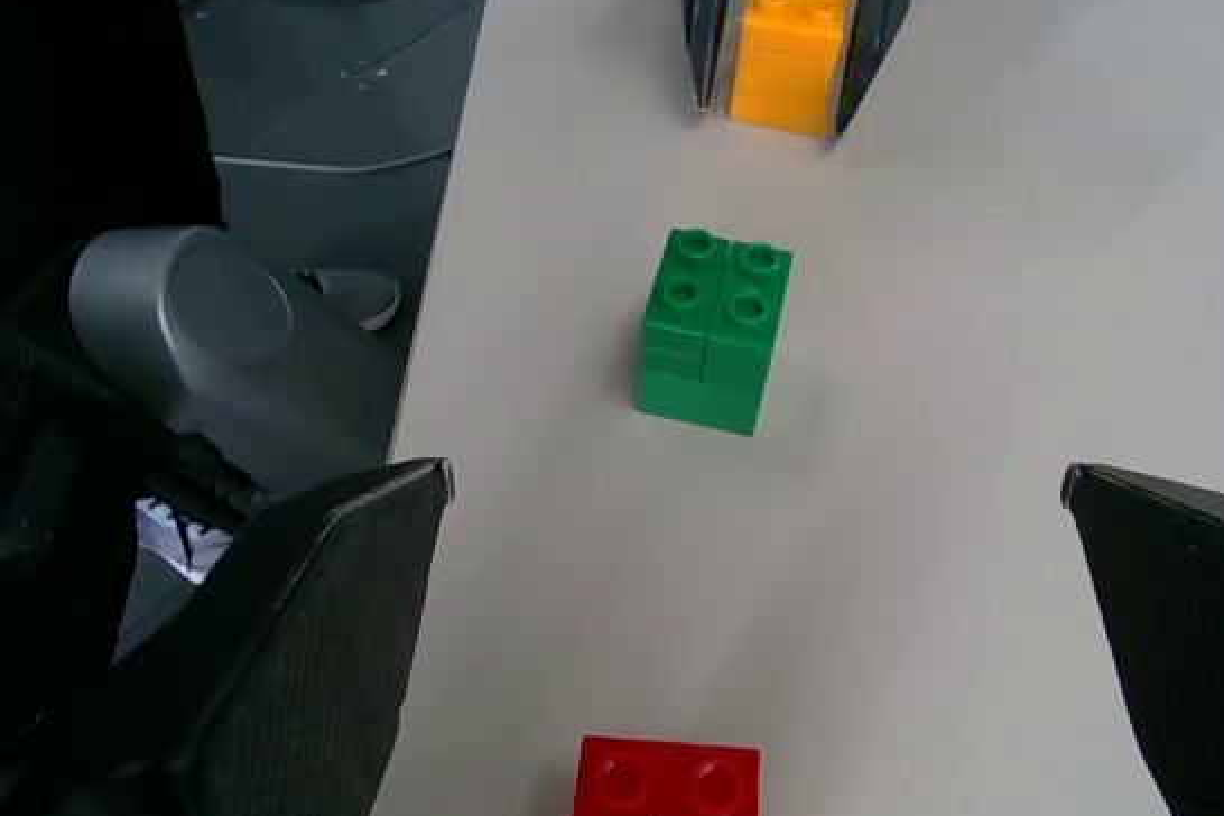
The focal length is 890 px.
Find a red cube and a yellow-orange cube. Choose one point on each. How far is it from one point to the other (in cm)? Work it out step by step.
Red cube: at (664, 812), depth ≈ 14.3 cm
Yellow-orange cube: at (794, 12), depth ≈ 26.7 cm
Difference in the image plane ≈ 19.3 cm
Depth difference = 26.7 - 14.3 = 12.4 cm
Straight-line distance = sqrt(difference in the image plane^2 + depth difference^2) = sqrt(19.3^2 + 12.4^2) = 22.9 cm
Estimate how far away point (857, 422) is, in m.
0.234
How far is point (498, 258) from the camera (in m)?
0.256
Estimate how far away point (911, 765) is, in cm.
18.5
